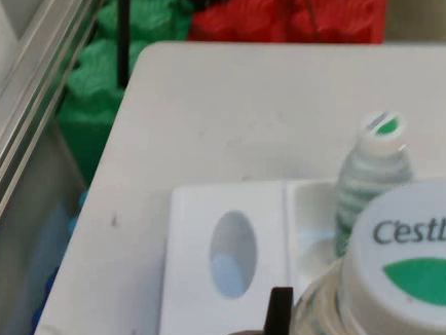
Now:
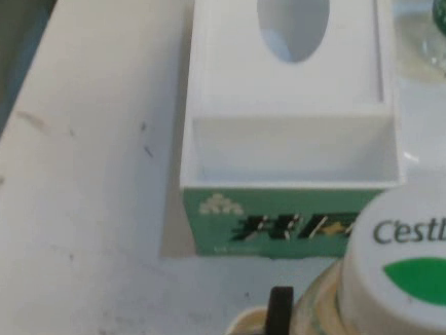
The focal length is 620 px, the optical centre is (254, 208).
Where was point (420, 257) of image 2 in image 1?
moved
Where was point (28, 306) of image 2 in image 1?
out of view
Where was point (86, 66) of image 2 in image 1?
[92, 286]
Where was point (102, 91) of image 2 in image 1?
[103, 306]
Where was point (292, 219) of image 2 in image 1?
out of view
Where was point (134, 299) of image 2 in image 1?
out of view
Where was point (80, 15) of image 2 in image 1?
[88, 246]
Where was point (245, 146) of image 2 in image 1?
out of view
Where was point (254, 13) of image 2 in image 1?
[206, 260]
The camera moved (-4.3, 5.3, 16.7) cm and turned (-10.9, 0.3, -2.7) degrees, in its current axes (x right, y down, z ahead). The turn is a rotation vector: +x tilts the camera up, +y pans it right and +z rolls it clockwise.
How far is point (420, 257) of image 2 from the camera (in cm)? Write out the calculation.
Same point in image 1: it moved, so can't triangulate
Depth ≈ 12.6 cm
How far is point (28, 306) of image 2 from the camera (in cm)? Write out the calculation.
Same point in image 1: out of view, so can't triangulate
Depth ≈ 36.0 cm
